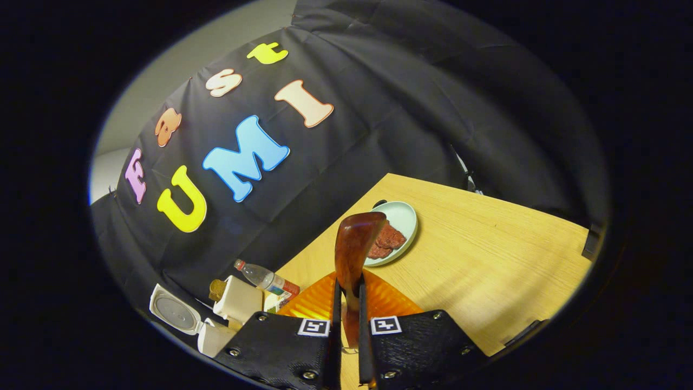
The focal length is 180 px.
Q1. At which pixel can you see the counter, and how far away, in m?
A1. 487,254, 0.179 m

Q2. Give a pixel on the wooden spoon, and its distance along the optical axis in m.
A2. 354,254, 0.099 m

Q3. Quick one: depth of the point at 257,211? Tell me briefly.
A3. The point at 257,211 is at a depth of 0.698 m.

